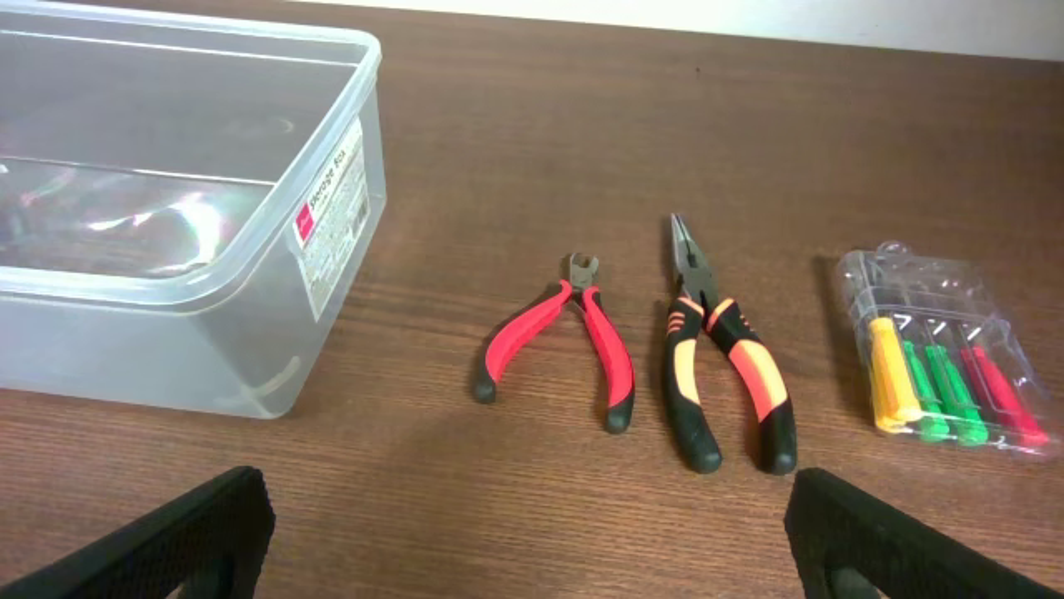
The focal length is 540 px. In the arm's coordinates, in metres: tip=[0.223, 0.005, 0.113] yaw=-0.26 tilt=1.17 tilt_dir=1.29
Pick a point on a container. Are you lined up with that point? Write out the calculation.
Container: pixel (958, 391)
Going straight down, the gripper lands: below the picture
Gap right in the picture ≈ 0.201 m
Gap up in the picture ≈ 0.097 m
Picture right, in the arm's axes = (cos(yaw), sin(yaw)) = (cos(-0.26), sin(-0.26)) = (0.966, -0.257)
Picture up, in the arm's axes = (-sin(yaw), cos(yaw)) = (0.257, 0.966)
Move = gap right × picture right + gap up × picture up = 0.201 × (0.966, -0.257) + 0.097 × (0.257, 0.966) = (0.219, 0.042) m
Target = tip + move = (0.223, 0.005) + (0.219, 0.042) = (0.442, 0.047) m
Length of the move = √(0.219² + 0.042²) = 0.223 m
Lined up (within 0.02 m)? 0.223 ≥ 0.02, so no
